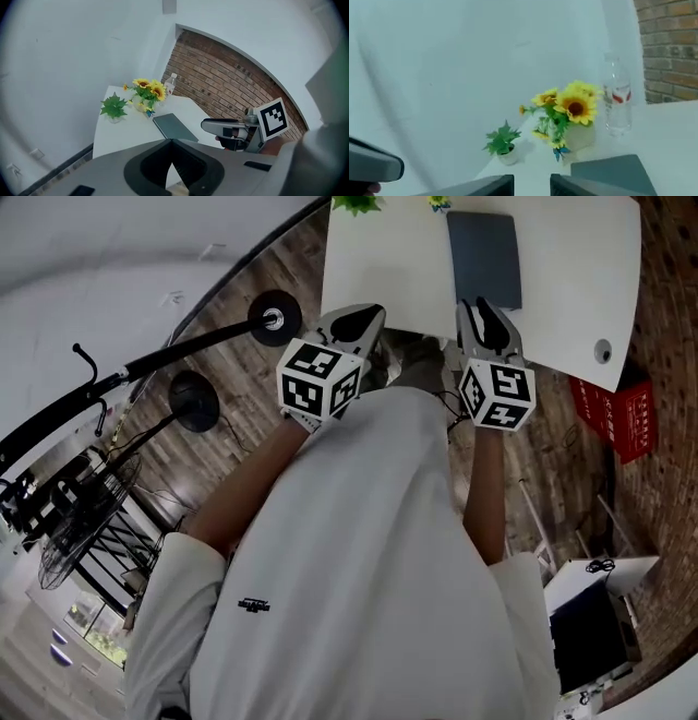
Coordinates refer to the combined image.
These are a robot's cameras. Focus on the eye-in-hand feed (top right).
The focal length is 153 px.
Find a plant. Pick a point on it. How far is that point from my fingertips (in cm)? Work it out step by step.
Where the fingertips would meet: at (522, 170), depth ≈ 10.7 cm
Plant: at (501, 140), depth ≈ 39.4 cm
Forward = object depth - fingertip depth = 39.4 - 10.7 = 28.7 cm
Right of the fingertips ≈ -7.2 cm
Down from the fingertips ≈ 5.7 cm
Total distance = √(forward² + right² + down²) = √(28.7² + (-7.2)² + 5.7²) = 30.1 cm
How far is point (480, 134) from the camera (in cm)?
75.3
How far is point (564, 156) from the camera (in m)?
0.377
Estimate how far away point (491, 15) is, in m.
0.646
